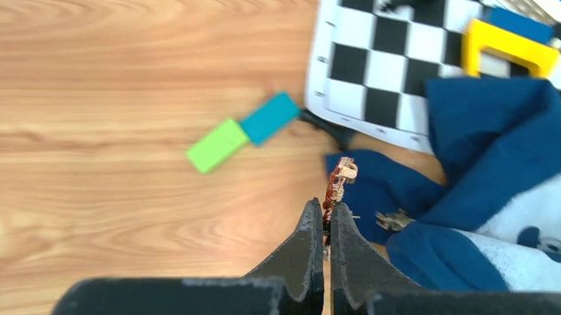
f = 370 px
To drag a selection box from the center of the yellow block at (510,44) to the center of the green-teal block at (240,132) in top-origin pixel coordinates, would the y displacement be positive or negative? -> positive
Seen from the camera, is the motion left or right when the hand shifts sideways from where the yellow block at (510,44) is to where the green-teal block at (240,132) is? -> left
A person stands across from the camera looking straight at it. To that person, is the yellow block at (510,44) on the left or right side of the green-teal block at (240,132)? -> left
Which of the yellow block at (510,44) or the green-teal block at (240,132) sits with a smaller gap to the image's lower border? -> the green-teal block
